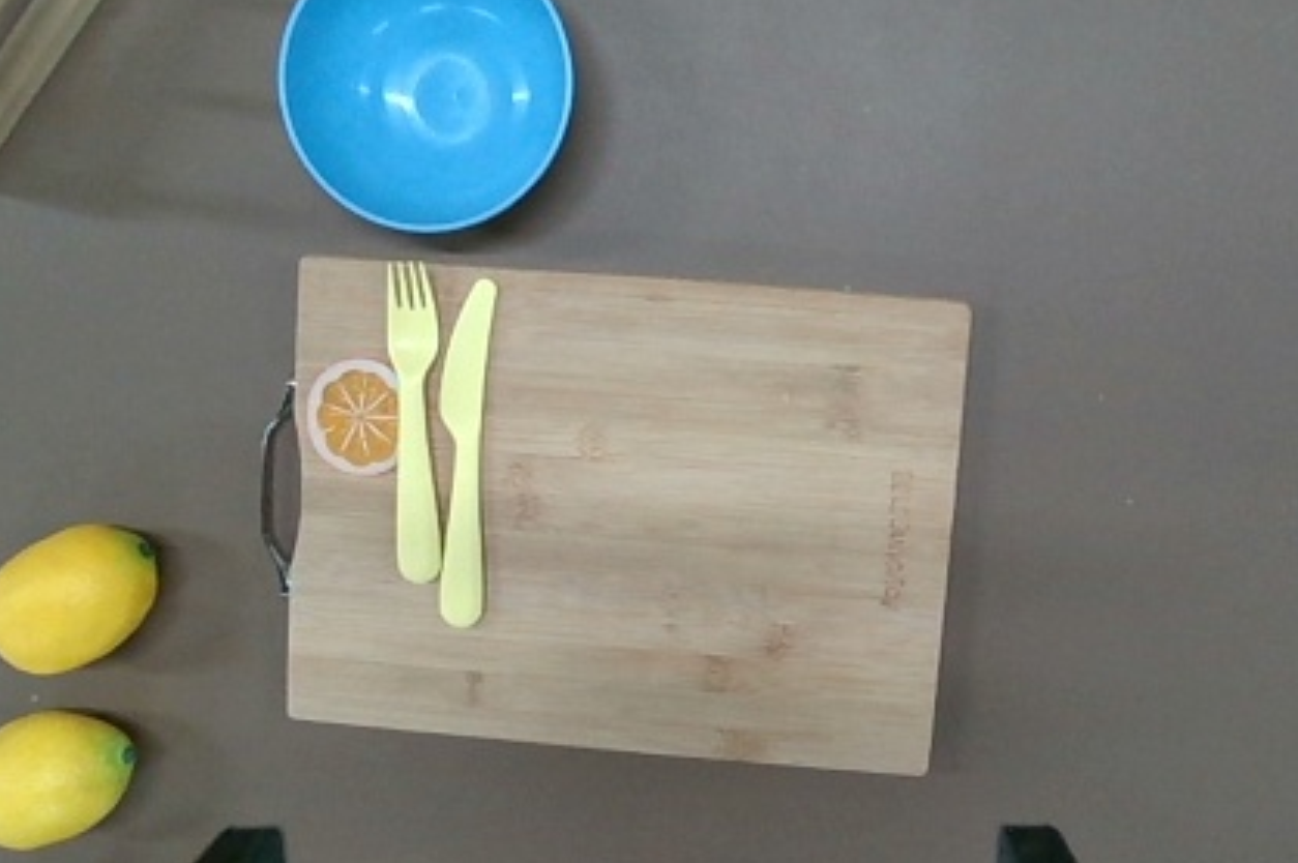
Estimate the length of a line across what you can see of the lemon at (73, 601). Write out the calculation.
True size ≈ 6.4 cm
Edges: (43, 542), (102, 659)
Apparent size = sqrt((102 - 43)^2 + (659 - 542)^2) = 131 px
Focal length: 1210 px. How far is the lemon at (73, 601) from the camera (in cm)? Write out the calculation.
Distance = focal length * true size / apparent size = 1210 * 6.4 / 131 = 59.1 cm
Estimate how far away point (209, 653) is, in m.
0.625
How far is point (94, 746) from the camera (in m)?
0.599
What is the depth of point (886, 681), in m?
0.593
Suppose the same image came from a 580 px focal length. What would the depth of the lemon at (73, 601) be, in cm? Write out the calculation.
Distance = focal length * true size / apparent size = 580 * 6.4 / 131 = 28.3 cm
